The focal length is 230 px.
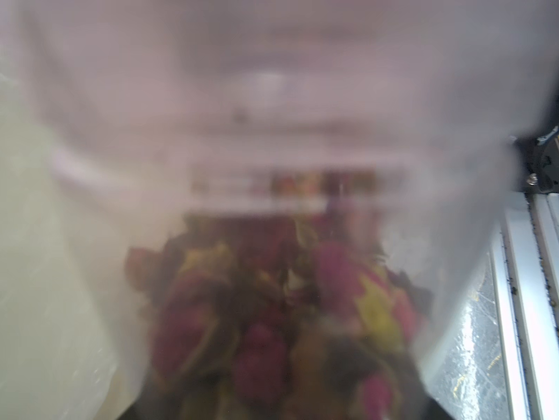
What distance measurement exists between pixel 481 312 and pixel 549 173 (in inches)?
7.30

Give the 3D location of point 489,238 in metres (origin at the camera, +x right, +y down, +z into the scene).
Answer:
(0.242, 0.031, 0.266)

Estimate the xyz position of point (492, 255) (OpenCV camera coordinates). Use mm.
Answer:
(236, 47, 255)

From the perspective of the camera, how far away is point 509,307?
0.747ft

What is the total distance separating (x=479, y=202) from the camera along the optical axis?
281 millimetres

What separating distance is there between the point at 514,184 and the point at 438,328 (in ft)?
0.662

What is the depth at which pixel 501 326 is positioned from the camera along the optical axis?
0.725 ft

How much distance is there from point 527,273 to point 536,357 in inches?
2.97

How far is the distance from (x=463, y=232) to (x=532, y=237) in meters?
0.068

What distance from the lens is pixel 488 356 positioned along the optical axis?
211 millimetres

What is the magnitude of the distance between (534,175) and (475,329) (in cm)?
19.8

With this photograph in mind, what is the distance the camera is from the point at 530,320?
0.219m

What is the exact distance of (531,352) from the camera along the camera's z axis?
0.206 meters

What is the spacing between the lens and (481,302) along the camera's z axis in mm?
233

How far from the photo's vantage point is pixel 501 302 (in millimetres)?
231

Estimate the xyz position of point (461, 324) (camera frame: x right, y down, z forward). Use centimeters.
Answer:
(17.8, 10.5, 22.8)

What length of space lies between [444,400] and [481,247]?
0.510 ft

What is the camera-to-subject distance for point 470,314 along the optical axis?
0.230 m
